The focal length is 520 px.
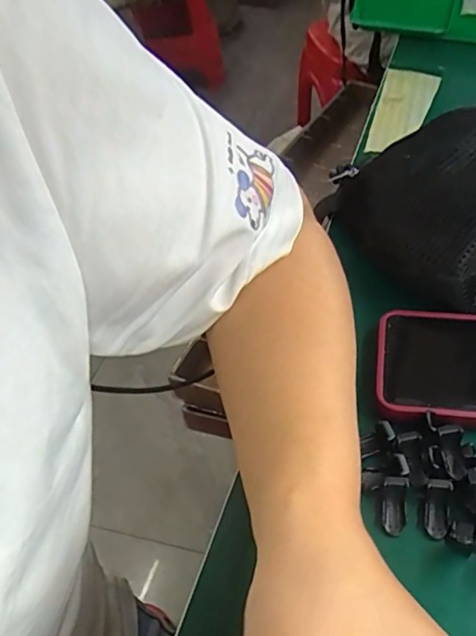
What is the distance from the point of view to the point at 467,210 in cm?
32.2

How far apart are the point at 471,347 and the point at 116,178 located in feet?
0.838

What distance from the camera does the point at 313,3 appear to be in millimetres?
2317

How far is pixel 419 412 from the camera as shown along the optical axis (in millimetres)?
275

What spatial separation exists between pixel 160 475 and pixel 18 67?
0.979 meters

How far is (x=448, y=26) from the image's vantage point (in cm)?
61.8

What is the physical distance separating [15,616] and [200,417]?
569mm

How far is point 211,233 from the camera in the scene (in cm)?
25.5

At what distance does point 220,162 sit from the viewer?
265 millimetres

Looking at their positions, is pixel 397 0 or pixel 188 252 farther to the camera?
pixel 397 0

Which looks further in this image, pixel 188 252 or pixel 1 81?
pixel 188 252

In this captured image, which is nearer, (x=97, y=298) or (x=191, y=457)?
(x=97, y=298)

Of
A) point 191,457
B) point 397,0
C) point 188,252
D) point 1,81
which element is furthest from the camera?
point 191,457

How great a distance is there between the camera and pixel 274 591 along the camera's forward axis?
0.155 metres

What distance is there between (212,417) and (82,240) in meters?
0.586

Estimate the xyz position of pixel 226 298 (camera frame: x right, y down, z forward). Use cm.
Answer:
(-0.4, -0.7, 27.5)

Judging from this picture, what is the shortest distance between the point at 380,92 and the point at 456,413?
39.6 cm

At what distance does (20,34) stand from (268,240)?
129mm

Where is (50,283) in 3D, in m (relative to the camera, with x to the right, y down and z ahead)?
(-0.067, -0.010, 0.212)

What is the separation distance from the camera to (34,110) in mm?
197

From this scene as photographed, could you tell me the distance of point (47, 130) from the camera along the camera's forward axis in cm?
20.1

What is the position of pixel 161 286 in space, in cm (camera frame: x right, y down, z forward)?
(-3.3, -1.1, 25.0)

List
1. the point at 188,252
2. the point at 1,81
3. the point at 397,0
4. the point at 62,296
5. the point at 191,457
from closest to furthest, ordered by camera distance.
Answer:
1. the point at 1,81
2. the point at 62,296
3. the point at 188,252
4. the point at 397,0
5. the point at 191,457
